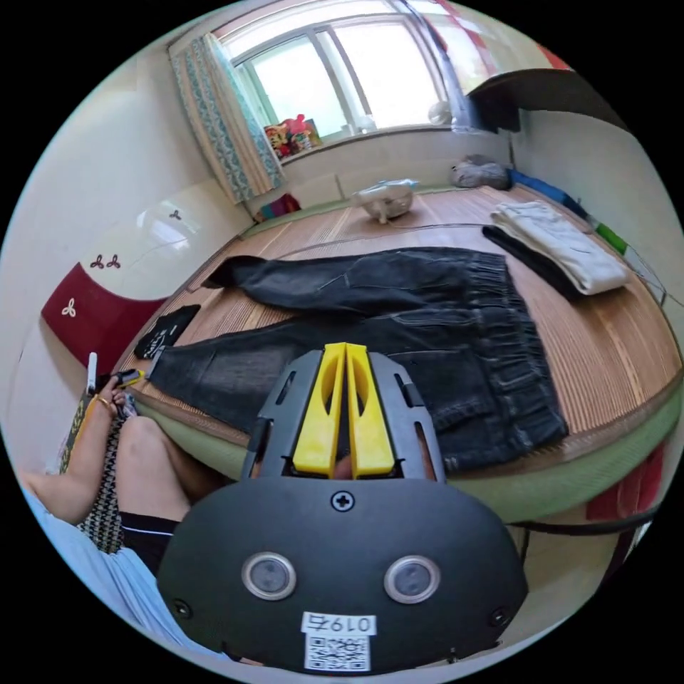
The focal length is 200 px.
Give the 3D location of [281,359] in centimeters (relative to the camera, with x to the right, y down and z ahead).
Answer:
(-13.5, 2.9, 41.9)

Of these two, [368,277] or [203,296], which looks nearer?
[368,277]

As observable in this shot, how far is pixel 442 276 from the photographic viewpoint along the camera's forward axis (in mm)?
386

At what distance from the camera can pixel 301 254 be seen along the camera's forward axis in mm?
770

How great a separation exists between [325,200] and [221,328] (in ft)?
5.202

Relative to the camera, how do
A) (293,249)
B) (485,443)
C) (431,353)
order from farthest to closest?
(293,249)
(431,353)
(485,443)

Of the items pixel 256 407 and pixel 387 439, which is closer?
pixel 387 439

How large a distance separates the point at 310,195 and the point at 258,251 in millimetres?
943

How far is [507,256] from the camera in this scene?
0.408 metres

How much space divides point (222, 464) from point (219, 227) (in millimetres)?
1821

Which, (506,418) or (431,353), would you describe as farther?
(431,353)

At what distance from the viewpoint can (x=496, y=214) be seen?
1.419ft

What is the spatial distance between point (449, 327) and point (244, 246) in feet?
4.981

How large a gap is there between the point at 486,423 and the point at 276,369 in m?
0.383

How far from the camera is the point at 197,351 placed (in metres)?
0.547

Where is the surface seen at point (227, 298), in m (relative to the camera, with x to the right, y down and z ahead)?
(-0.473, -0.192, 0.725)

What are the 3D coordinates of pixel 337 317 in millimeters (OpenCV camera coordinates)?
(-13, -62, 431)

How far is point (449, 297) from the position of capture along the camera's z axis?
1.168 feet

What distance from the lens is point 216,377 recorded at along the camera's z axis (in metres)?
0.449

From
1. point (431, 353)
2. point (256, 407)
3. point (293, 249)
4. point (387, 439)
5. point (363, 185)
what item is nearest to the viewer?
point (387, 439)

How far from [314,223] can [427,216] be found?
2.292 feet

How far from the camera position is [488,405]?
0.221m

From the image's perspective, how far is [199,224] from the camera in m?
1.178
